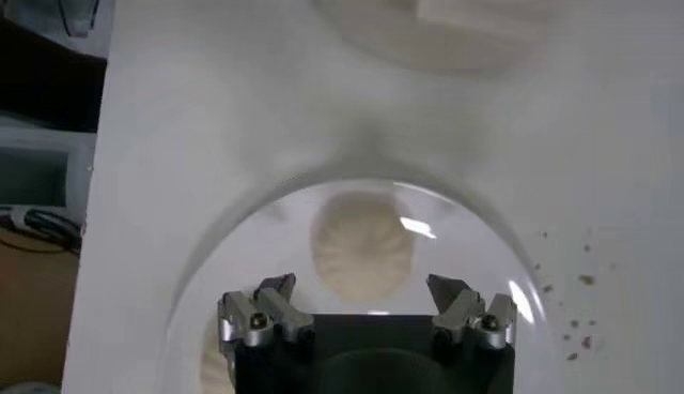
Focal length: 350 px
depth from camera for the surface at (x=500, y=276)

The surface at (x=500, y=276) sits about 0.298 m away.

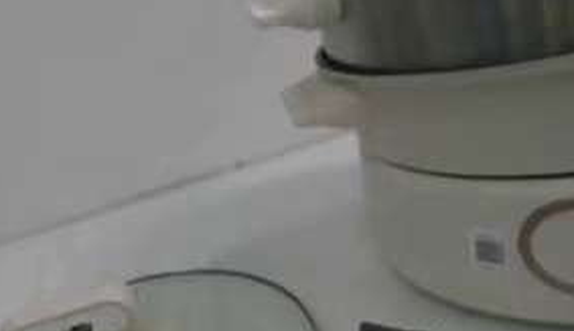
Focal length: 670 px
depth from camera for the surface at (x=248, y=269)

The surface at (x=248, y=269) sits about 0.515 m away.

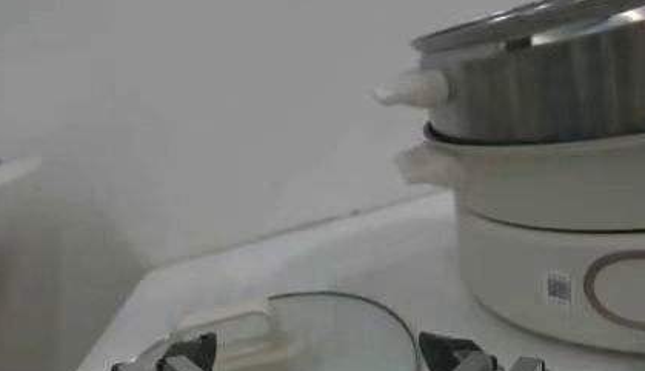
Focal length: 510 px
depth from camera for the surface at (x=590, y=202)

The surface at (x=590, y=202) sits about 0.290 m away.

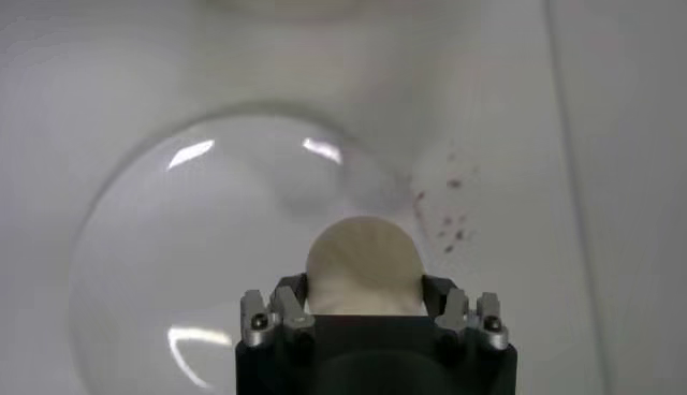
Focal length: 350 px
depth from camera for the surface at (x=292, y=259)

The surface at (x=292, y=259) sits about 0.342 m away.

